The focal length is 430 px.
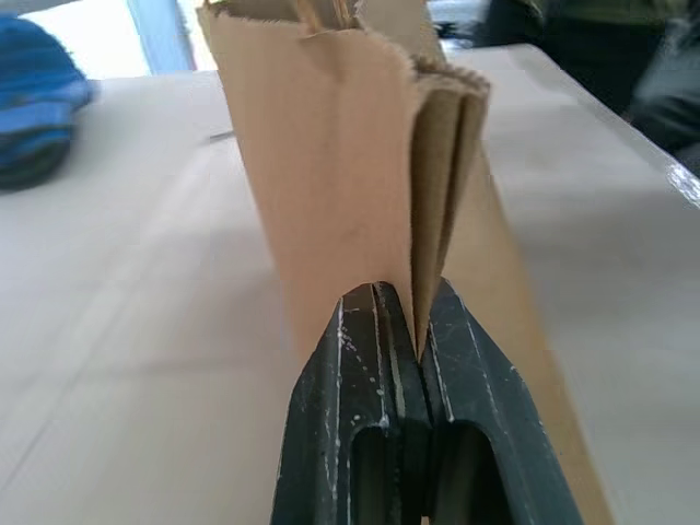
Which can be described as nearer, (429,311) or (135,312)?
(429,311)

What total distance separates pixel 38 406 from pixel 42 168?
0.916 feet

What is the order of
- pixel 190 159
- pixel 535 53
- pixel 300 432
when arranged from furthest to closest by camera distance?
1. pixel 535 53
2. pixel 190 159
3. pixel 300 432

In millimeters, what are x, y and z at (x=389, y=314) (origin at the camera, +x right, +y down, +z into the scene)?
(7, 8, 70)

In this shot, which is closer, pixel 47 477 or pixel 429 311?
pixel 429 311

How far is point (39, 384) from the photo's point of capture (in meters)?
0.201

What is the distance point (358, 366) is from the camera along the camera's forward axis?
0.204 ft

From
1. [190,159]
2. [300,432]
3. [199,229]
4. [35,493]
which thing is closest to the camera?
[300,432]

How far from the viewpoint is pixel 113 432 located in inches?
7.00

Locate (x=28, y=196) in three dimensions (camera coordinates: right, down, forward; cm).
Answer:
(-26.1, -5.6, 35.4)

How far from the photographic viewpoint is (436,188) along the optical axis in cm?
6.3

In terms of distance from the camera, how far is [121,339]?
0.219m

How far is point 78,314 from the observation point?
0.777 feet

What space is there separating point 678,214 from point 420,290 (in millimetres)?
276

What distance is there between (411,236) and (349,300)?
16 mm

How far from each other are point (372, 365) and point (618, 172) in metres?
0.326

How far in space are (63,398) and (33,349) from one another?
1.76 inches

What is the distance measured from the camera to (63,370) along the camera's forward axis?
8.14 inches

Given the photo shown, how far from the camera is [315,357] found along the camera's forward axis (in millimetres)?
66

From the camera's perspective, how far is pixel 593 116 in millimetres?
396

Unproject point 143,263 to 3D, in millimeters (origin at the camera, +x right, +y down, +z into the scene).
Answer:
(-127, -1, 269)

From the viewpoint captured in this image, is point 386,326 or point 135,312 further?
point 135,312
